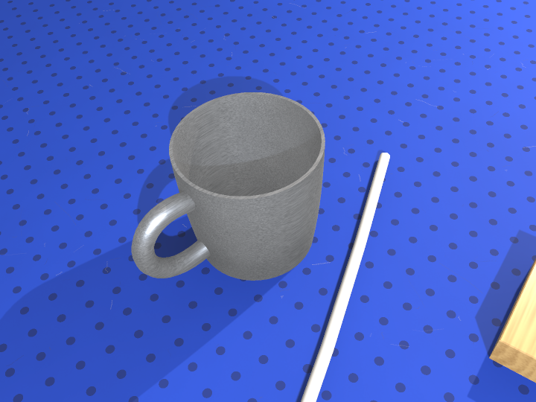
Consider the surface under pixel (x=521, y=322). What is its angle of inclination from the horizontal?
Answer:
Approx. 0°.
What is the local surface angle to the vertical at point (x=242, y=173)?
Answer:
Approx. 6°.
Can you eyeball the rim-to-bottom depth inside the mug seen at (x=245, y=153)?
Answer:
Approx. 64 mm.
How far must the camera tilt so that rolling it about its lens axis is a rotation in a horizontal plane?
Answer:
Approx. 41°.
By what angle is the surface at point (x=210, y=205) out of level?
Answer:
Approx. 89°.
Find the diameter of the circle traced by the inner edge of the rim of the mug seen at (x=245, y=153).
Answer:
Approx. 69 mm.
